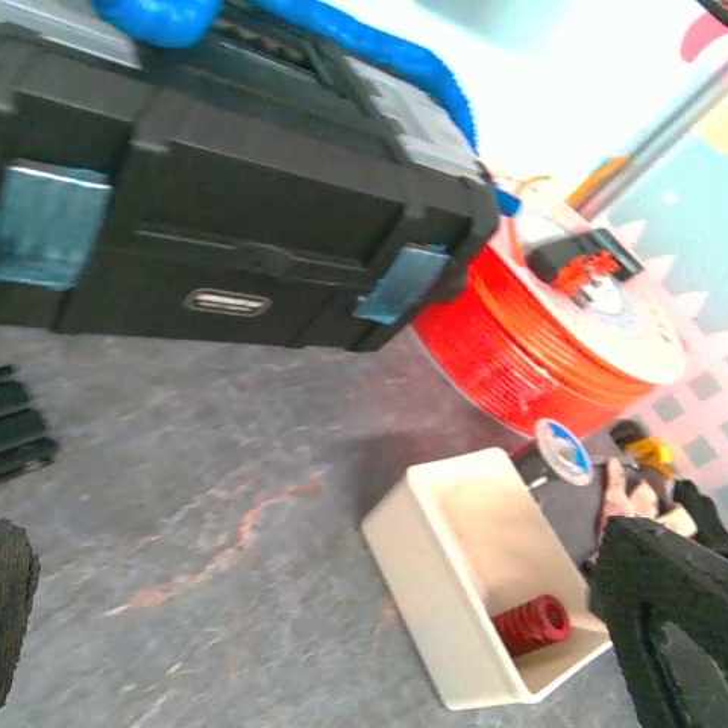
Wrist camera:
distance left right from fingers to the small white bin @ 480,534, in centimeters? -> 12.0 cm to the right
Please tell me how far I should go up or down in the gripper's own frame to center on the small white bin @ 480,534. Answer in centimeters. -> 23.9 cm down
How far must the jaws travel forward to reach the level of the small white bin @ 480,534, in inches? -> 11.3 in
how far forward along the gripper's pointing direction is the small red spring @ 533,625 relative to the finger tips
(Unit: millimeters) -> 207 mm
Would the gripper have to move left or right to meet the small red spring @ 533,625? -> right
